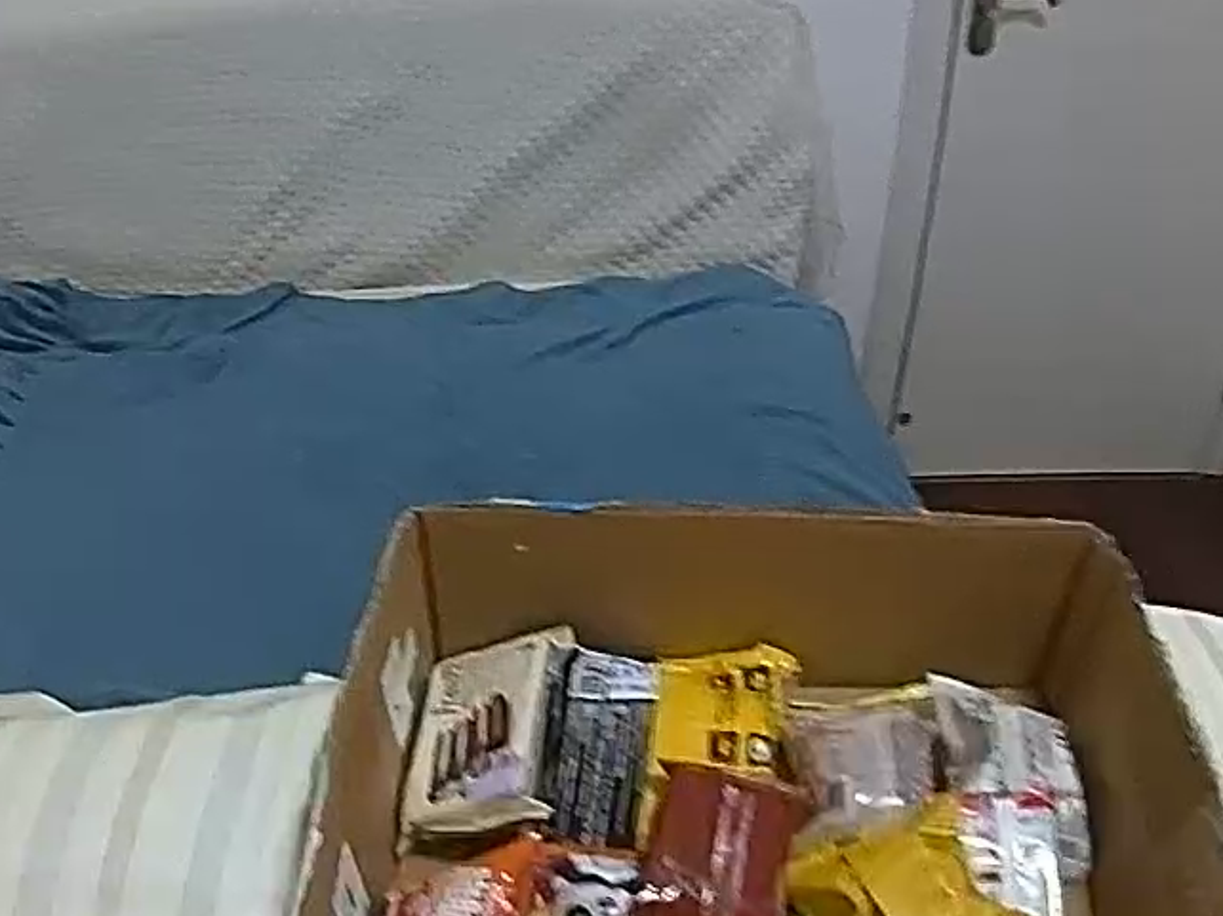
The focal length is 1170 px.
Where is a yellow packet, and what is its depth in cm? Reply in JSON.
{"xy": [719, 713], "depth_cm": 49.8}
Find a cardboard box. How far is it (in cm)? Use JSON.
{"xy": [1037, 610], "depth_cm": 50.8}
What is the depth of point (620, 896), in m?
0.43
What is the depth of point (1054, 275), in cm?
170.9
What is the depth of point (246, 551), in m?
1.16
